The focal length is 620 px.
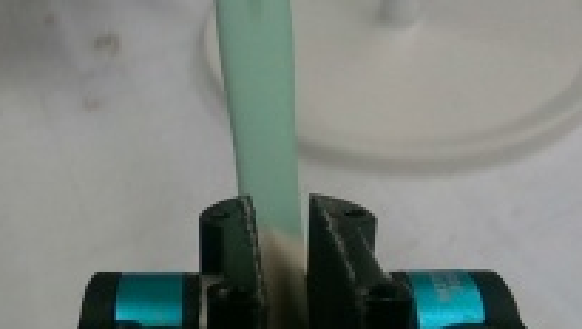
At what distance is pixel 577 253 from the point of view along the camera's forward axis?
0.810ft

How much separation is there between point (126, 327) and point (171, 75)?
0.277 meters

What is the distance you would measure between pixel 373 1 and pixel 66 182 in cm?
19.4

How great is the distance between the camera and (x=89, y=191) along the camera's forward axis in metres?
0.281

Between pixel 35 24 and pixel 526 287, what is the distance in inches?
12.59

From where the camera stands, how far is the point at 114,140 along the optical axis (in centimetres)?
30.5

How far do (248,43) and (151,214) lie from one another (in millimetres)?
135

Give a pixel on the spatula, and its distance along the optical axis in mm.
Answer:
[256,72], 154 mm

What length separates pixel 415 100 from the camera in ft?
0.978

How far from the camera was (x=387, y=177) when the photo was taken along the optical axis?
0.914 ft

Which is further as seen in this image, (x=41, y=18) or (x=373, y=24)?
(x=41, y=18)

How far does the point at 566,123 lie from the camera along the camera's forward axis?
0.942 ft

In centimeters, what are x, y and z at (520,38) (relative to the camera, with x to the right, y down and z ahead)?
(11.1, -6.1, 32.6)

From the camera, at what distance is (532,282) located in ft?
0.779

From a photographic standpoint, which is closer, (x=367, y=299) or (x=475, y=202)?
(x=367, y=299)

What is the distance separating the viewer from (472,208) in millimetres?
265

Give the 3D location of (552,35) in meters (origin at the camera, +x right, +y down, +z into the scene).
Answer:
(0.126, -0.062, 0.327)

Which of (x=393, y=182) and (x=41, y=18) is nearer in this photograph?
(x=393, y=182)
